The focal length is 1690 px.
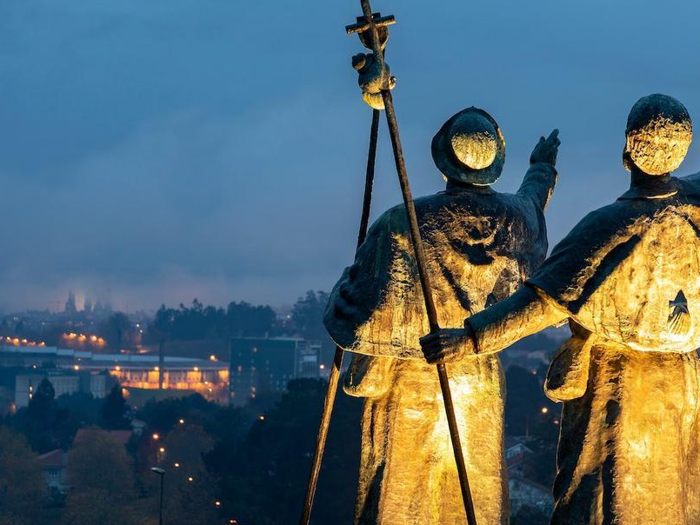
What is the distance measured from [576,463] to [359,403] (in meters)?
60.5

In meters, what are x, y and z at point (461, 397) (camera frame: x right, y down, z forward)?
(0.75, 0.91, 11.40)

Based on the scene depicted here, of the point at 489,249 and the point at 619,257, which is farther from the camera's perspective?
the point at 489,249

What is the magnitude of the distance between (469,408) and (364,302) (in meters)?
1.02

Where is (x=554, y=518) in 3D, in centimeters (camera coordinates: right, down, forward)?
(121, 152, 1006)

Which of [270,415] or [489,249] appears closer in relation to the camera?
[489,249]

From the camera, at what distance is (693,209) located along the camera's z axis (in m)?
9.78

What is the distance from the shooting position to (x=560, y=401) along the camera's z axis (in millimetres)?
10216

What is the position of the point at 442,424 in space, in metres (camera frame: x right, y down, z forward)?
(0.63, 1.10, 11.50)

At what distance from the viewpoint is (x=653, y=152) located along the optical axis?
9.66m

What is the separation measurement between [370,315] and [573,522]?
2102mm

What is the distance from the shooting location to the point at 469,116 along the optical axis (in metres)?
11.2

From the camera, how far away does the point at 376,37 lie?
35.2ft

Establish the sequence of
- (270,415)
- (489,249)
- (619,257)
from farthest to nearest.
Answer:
(270,415) → (489,249) → (619,257)

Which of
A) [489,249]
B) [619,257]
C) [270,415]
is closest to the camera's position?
[619,257]

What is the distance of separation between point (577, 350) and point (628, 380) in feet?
1.10

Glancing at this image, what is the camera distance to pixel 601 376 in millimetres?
9865

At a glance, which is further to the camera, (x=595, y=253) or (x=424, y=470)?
(x=424, y=470)

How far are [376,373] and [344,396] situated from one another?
190ft

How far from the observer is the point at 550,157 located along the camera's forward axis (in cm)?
1233

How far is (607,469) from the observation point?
9.82 m

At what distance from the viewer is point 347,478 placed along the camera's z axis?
58.6 meters

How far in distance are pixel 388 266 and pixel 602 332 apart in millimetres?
1998
